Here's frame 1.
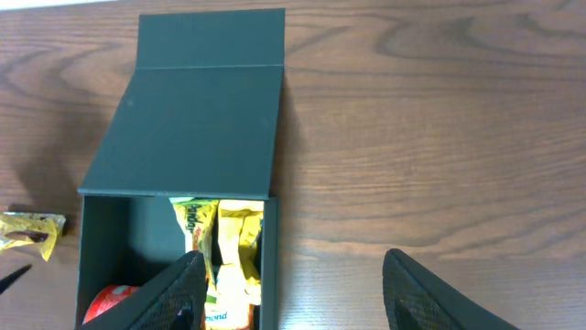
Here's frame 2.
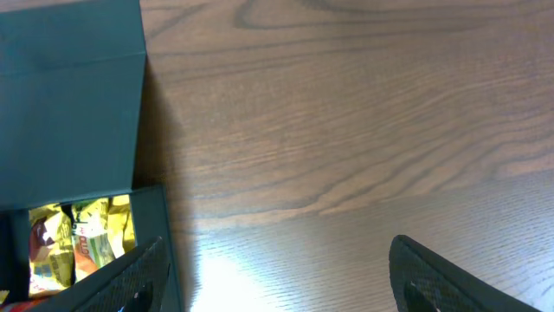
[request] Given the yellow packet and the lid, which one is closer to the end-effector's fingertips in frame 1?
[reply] lid
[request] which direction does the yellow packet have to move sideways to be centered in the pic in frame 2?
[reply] right
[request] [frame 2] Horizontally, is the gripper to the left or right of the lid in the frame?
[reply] right
